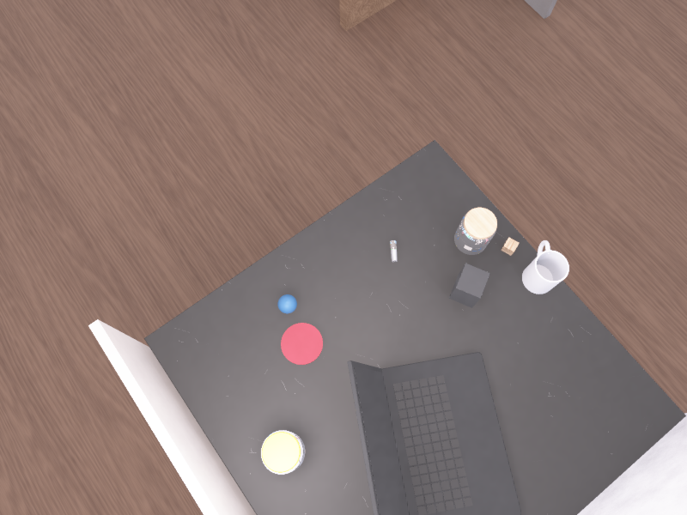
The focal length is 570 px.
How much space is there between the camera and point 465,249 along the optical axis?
4.258ft

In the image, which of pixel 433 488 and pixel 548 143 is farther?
pixel 548 143

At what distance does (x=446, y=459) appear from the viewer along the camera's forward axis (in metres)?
1.168

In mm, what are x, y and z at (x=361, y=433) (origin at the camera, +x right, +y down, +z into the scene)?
(33, 312, 1002)

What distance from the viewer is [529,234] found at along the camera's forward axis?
206.4 centimetres

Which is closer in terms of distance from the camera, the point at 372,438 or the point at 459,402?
the point at 372,438

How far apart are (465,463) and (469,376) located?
0.587 ft

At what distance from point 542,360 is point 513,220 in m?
0.933

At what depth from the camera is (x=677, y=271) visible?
201.8 centimetres

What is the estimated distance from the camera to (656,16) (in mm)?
2382

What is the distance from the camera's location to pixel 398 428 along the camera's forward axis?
1.188 meters

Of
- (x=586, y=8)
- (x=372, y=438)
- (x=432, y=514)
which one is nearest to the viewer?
(x=372, y=438)

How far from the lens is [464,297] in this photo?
1.241 meters

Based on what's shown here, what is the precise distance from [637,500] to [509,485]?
0.237m

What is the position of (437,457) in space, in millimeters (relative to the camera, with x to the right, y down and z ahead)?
(194, 412, 1169)

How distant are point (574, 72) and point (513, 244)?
133.5 cm

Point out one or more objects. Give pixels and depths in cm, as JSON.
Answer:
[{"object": "jar", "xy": [476, 231], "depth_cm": 122.5}, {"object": "ball", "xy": [287, 304], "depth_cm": 124.5}, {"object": "coaster", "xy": [301, 343], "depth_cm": 125.5}]

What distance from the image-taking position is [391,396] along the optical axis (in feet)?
3.970
